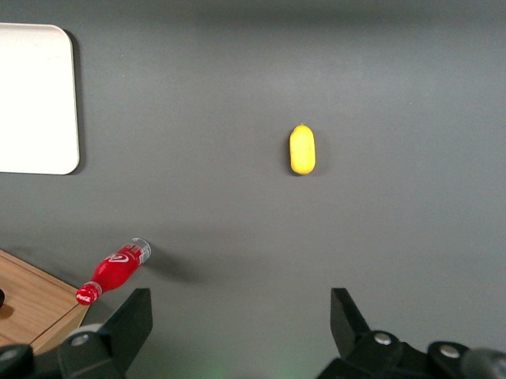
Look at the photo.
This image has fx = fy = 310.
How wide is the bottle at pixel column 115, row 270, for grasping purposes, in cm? 5.2 centimeters
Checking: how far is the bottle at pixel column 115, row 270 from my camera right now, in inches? 19.7 inches
